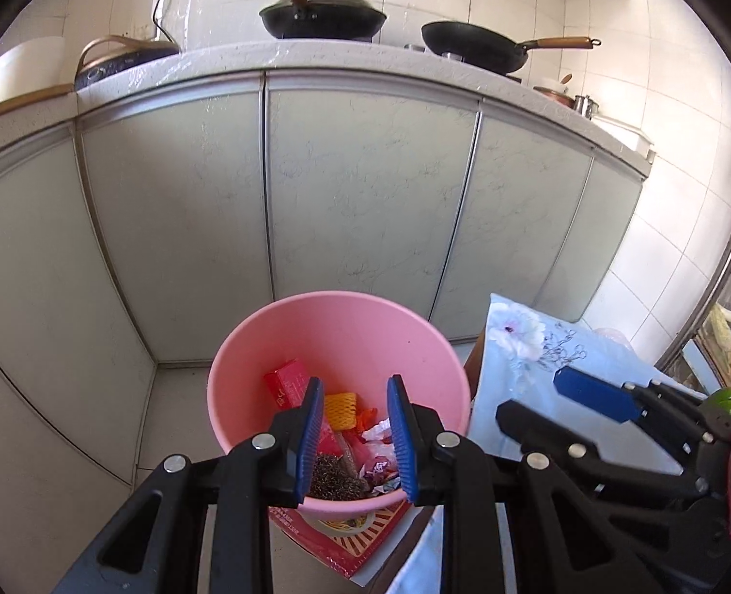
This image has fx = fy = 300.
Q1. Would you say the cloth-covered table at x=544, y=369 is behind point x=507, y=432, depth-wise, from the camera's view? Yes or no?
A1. Yes.

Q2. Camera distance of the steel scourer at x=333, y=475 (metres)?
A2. 0.280 metres.

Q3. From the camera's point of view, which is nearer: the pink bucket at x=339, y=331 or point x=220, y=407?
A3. Point x=220, y=407.

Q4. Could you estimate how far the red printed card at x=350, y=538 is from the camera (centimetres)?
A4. 29.5 centimetres.

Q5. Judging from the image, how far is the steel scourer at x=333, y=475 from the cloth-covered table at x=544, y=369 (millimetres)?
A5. 255 millimetres.

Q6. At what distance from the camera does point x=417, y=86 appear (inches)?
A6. 16.5 inches.

